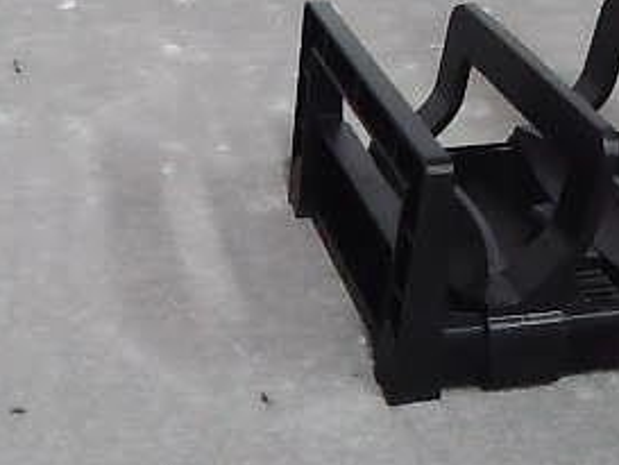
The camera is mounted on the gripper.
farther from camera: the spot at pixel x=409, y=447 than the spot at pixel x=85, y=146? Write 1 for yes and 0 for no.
0
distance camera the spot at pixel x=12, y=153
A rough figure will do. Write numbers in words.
four hundred fourteen millimetres
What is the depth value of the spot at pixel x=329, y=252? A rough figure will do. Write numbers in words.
three hundred sixty-six millimetres
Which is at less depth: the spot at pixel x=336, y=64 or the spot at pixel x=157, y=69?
the spot at pixel x=336, y=64
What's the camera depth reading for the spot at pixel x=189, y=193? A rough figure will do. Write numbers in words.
three hundred ninety-six millimetres
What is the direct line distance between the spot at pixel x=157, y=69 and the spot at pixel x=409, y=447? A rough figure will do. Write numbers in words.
two hundred sixty-five millimetres
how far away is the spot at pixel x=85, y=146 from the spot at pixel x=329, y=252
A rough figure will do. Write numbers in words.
one hundred twenty-three millimetres
